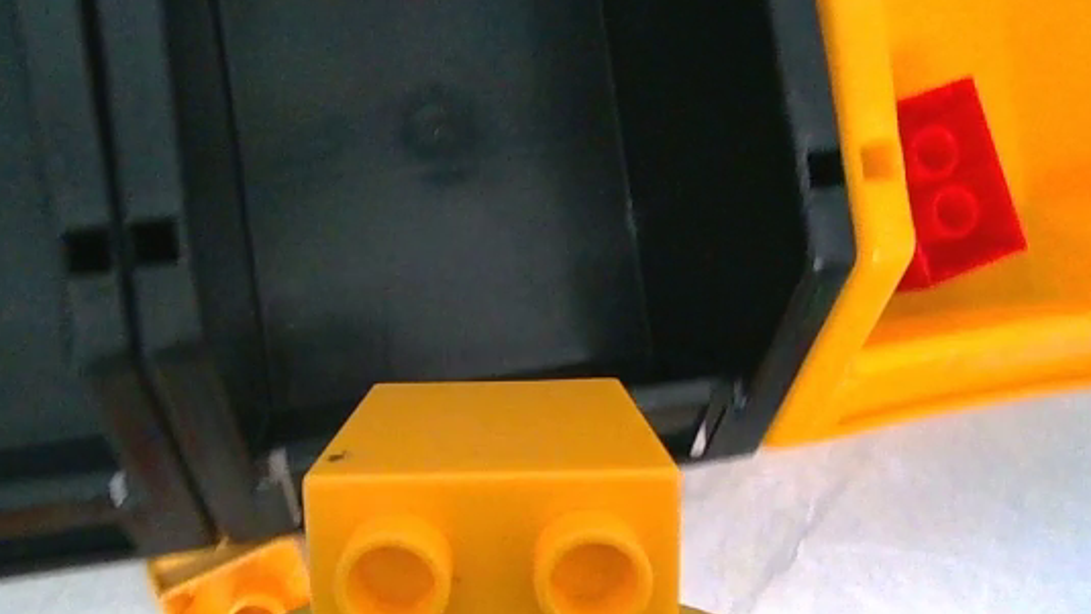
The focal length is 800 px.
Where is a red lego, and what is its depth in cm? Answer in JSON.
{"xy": [955, 184], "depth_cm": 20.7}
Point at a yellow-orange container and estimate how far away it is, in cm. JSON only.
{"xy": [994, 329], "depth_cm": 18.2}
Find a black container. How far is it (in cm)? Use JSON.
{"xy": [425, 125], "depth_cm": 20.3}
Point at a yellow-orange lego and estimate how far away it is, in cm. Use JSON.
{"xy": [492, 594], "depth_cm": 6.5}
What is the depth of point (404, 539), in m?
0.062
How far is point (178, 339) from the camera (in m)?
0.119
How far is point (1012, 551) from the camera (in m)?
0.233
